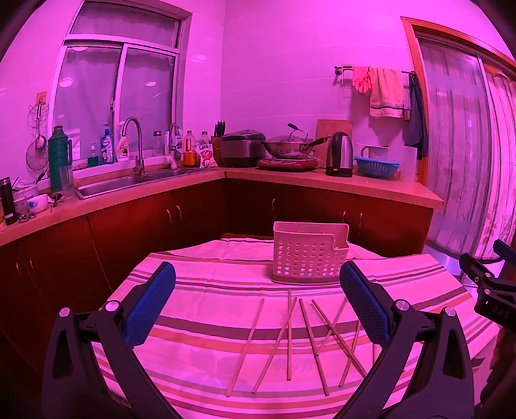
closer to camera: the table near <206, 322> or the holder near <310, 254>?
the table
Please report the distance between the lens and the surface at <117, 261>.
about 64.8 cm
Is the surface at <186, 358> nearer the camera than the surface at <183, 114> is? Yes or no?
yes
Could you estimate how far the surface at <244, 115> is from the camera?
about 164.4 cm
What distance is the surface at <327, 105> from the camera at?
about 124.1 cm
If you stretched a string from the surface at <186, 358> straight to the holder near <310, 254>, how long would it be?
about 34.6 cm
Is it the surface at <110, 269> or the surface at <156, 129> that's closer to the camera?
the surface at <110, 269>
